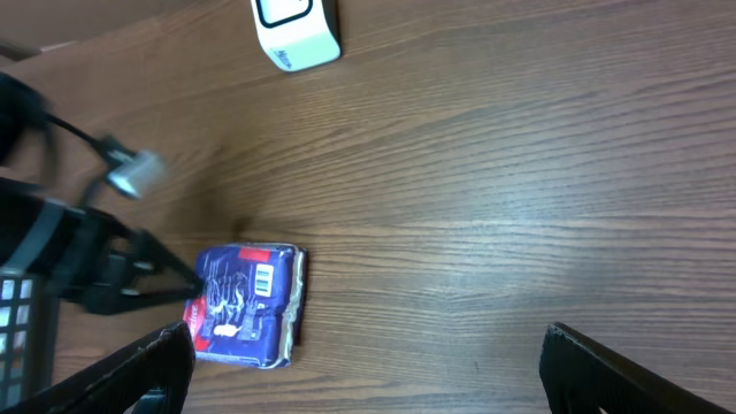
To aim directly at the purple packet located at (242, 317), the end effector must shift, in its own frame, down.
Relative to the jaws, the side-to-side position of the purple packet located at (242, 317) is 13cm left.
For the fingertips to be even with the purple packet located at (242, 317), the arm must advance 24cm.
